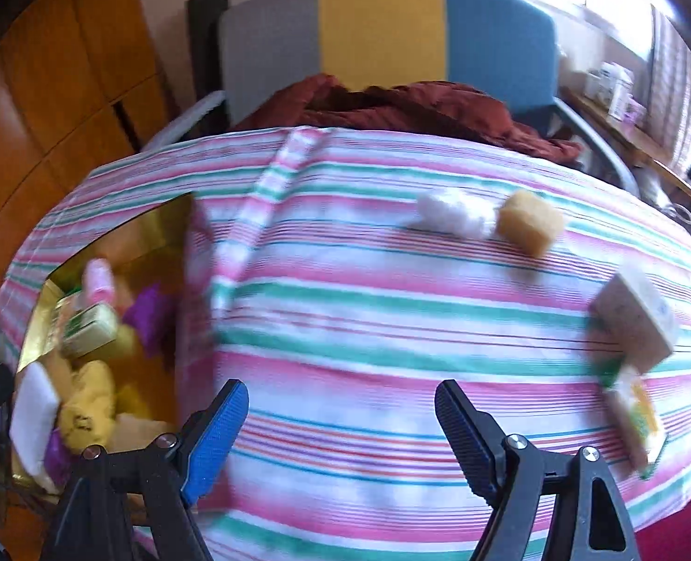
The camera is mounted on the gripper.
Determine whether the white cotton wad near <449, 210> is positioned at a distance of less than 17 centimeters from the camera. True or false?
=> false
whether the tray near <178, 239> is farther from the viewer than point <203, 337>
True or false?
=> true
Which sits closer to the camera, the tan cube near <529, 222> or point <543, 195>, in this frame?
=> Going with the tan cube near <529, 222>.
Quick one: point <237, 472> nearer the lens than point <475, 321>? True or false?
=> true
So how far away from us is point <413, 334> in this picture?
=> Roughly 19.9 centimeters from the viewpoint.
Estimate how far the white cotton wad near <449, 210> lies from the tray near <178, 239> in the physical scene.
=> Somewhere around 28.1 centimeters.
